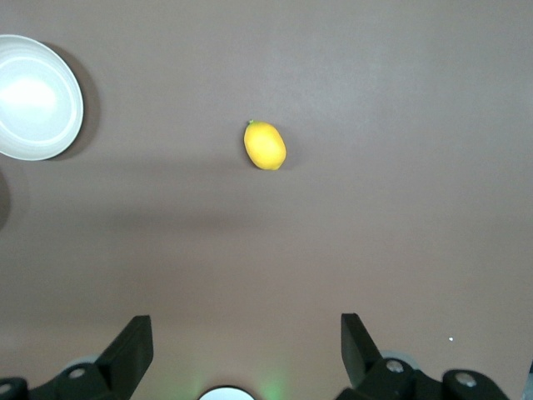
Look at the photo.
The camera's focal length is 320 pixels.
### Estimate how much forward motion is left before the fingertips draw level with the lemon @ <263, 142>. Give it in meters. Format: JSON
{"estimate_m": 0.359}

